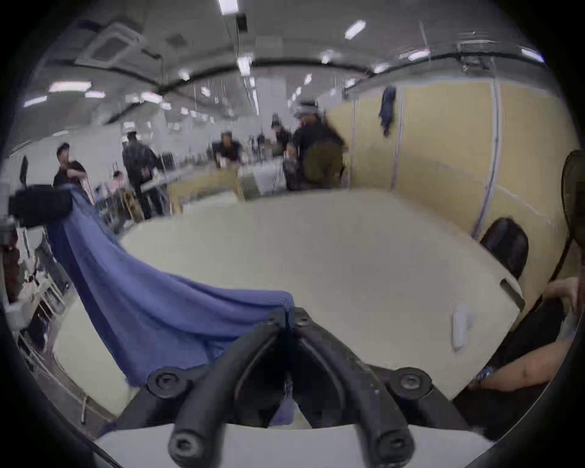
Identify the one closer to the camera: pixel column 260, row 94 or pixel column 343, row 263. Answer in a sentence.
Answer: Pixel column 343, row 263 is closer.
camera distance: pixel column 394, row 242 less than pixel column 350, row 155? Reply YES or NO.
Answer: YES
Find the real distance, not the image one, between pixel column 397, row 195 and pixel column 343, row 263. A rough figure will do. Tell me briefly.
Answer: Estimated: 3ft.
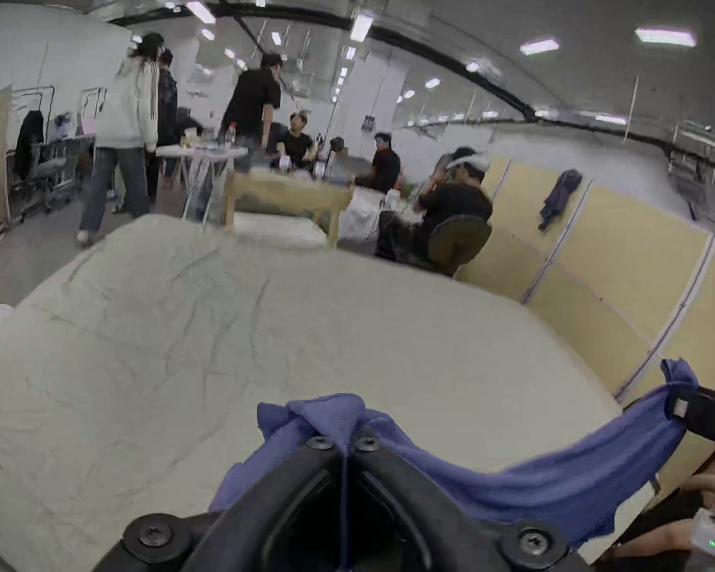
Identify the one closer to the camera: pixel column 562, row 189 or pixel column 274, row 318. Answer in a sentence.
Answer: Pixel column 274, row 318 is closer.
camera distance: pixel column 286, row 295 less than pixel column 493, row 261? Reply YES or NO.
Answer: YES
Find the real distance, not the image one, between pixel column 493, row 261 and pixel column 437, row 93. A rough figure will do. Tell me briefly.
Answer: Estimated: 21ft.
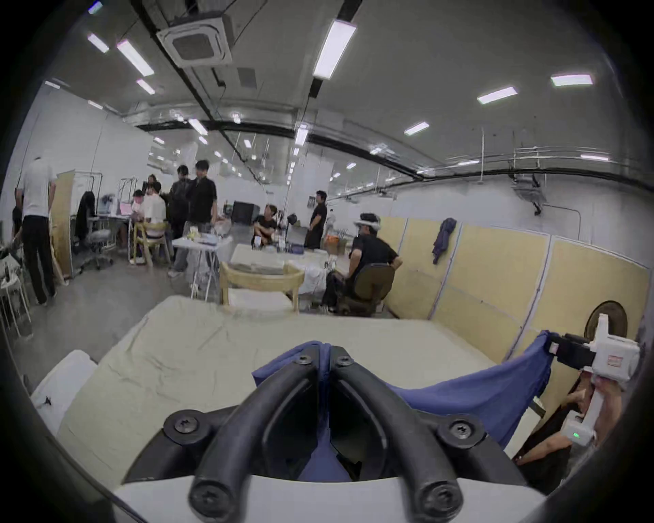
Identify the one closer to the camera: pixel column 282, row 119 or pixel column 316, row 333. Answer in a sentence.
Answer: Pixel column 316, row 333 is closer.
camera distance: pixel column 299, row 181 less than pixel column 372, row 333? Reply YES or NO.
Answer: NO
Find the real distance, not the image one, between pixel column 209, row 116 and pixel column 316, row 333. A rough figure will do. Tell me briefly.
Answer: Estimated: 22ft.
